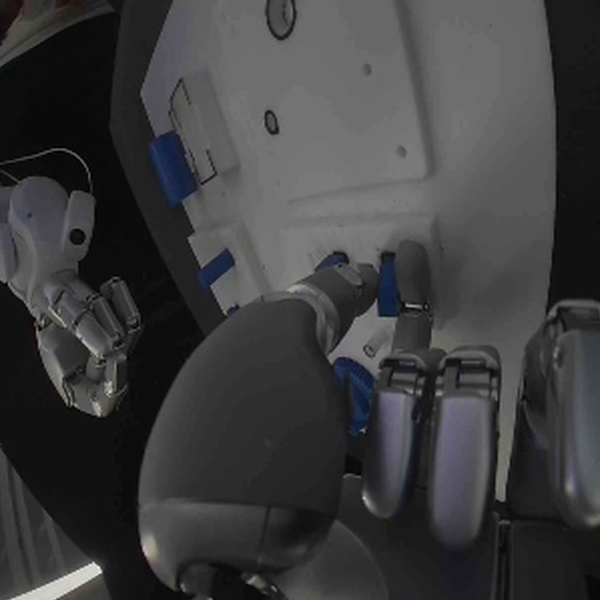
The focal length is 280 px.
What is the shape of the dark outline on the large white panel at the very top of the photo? Round, like a ring
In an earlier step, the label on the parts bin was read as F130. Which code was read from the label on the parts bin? F130
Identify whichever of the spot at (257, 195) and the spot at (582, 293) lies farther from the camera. spot at (257, 195)
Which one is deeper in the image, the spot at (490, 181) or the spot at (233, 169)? spot at (233, 169)
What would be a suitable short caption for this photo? Robotic hands working with blue parts
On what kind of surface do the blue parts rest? A white or light grey work surface
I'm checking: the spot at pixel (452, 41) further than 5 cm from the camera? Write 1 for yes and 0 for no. 1
